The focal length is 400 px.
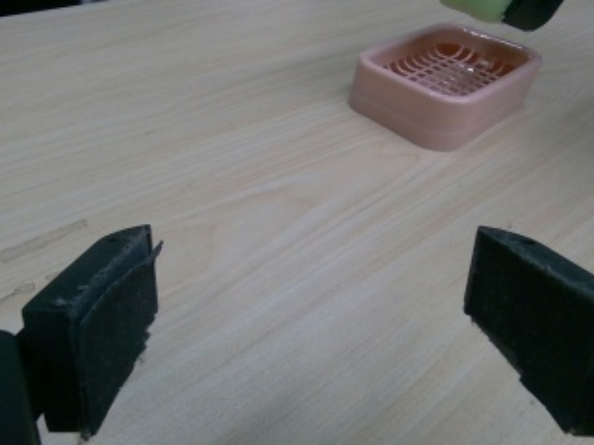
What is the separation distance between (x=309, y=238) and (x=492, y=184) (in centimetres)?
12.0

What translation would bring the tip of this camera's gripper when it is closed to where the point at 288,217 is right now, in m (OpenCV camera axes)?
(-0.009, -0.009, 0.093)

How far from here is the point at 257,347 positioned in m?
0.156

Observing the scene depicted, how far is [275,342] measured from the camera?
15.8 cm

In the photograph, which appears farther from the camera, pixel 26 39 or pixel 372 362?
pixel 26 39

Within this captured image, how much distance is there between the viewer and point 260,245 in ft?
0.630

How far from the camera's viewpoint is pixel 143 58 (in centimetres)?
31.8

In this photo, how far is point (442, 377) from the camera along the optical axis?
0.507 ft

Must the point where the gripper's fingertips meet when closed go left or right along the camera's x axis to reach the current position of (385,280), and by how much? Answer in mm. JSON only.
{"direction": "right", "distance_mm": 35}

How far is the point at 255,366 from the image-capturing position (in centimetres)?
15.0

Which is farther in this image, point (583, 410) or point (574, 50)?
point (574, 50)

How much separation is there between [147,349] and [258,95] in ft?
0.660

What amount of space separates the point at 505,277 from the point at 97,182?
200 mm

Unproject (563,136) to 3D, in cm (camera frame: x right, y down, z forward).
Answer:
(18.2, -5.9, 28.4)

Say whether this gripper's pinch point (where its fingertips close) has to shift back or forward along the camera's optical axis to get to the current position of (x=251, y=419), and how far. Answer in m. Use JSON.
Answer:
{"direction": "forward", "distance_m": 0.024}

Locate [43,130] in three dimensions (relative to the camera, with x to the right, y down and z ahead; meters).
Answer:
(-0.158, -0.057, 0.240)

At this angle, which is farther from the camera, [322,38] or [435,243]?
[322,38]

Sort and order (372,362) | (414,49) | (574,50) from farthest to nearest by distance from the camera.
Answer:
(574,50)
(414,49)
(372,362)

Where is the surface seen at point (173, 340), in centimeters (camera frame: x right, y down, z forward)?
(-4.8, 4.6, 15.4)

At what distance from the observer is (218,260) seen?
0.183m

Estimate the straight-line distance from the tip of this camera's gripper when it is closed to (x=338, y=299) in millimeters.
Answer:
69

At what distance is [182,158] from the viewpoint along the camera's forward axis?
0.232 metres

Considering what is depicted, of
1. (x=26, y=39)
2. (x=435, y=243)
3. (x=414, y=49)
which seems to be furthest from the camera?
(x=26, y=39)

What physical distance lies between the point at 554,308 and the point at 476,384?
0.308 ft

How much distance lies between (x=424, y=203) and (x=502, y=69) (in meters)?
0.150

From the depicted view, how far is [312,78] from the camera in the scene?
0.316m

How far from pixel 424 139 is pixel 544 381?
200 millimetres
